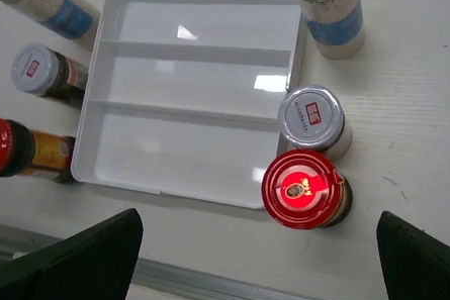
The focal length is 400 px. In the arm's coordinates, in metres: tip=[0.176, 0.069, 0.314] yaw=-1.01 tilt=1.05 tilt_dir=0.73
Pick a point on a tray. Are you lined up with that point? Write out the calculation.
Tray: at (195, 87)
Spot straight below the gripper: (334, 223)
Error right in the picture ~ -0.189 m
Error up in the picture ~ 0.174 m
Picture right, in the arm's axes = (cos(yaw), sin(yaw)) = (cos(-1.01), sin(-1.01)) = (0.532, -0.847)
Picture up, in the arm's axes = (-sin(yaw), cos(yaw)) = (0.847, 0.532)
Move = error right * picture right + error up * picture up = -0.189 * (0.532, -0.847) + 0.174 * (0.847, 0.532) = (0.047, 0.253) m
New position = tip + move = (0.176, 0.069) + (0.047, 0.253) = (0.223, 0.322) m
Length of the move = sqrt(0.047**2 + 0.253**2) = 0.257 m
Lined up (within 0.02 m)? 0.257 >= 0.02, so no
